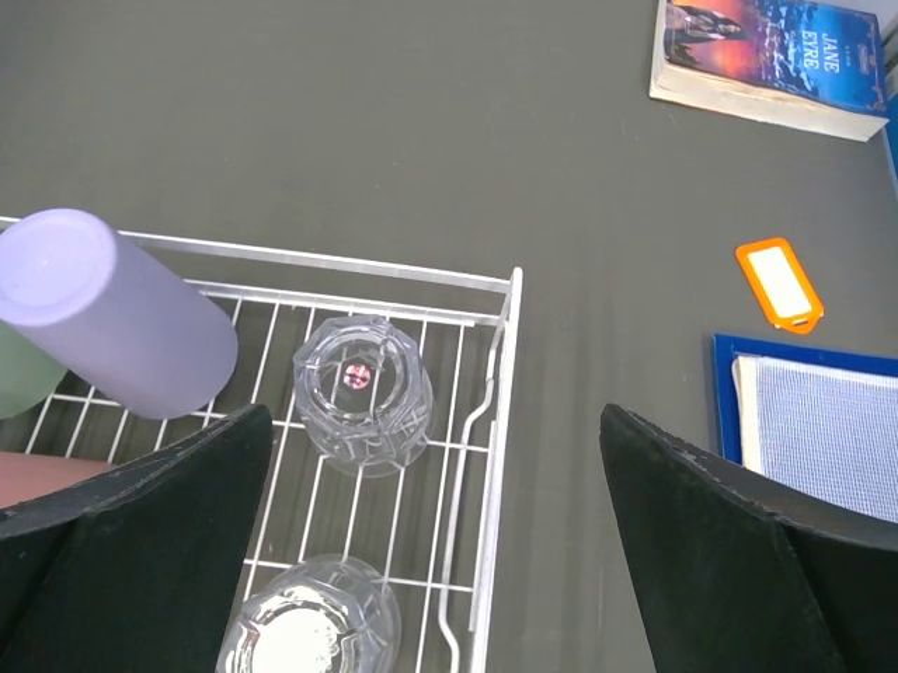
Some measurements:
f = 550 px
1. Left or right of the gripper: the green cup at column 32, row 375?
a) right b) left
b
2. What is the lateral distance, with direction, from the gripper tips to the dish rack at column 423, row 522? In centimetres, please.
left by 1.4 centimetres
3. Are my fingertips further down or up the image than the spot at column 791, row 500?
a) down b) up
b
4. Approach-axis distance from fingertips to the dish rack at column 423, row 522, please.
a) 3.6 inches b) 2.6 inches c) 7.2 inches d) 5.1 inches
b
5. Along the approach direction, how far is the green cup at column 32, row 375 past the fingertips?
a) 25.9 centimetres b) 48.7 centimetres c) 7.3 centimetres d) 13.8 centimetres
d
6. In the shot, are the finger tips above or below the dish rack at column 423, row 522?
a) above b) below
a
